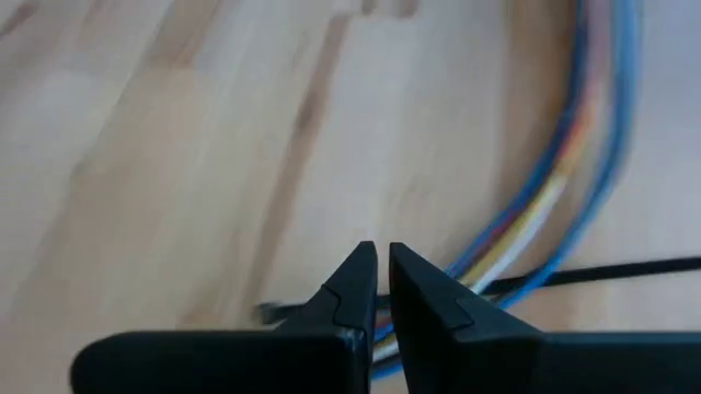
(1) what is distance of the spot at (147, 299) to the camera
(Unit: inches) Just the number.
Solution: 5.3
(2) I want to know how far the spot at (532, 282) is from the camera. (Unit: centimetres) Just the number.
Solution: 12.8
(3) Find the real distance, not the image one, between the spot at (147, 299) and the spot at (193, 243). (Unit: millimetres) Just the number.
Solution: 26
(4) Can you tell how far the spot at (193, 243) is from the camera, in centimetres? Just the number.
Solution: 14.1
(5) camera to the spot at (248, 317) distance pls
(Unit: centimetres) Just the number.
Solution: 12.9
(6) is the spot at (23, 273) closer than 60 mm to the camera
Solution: No
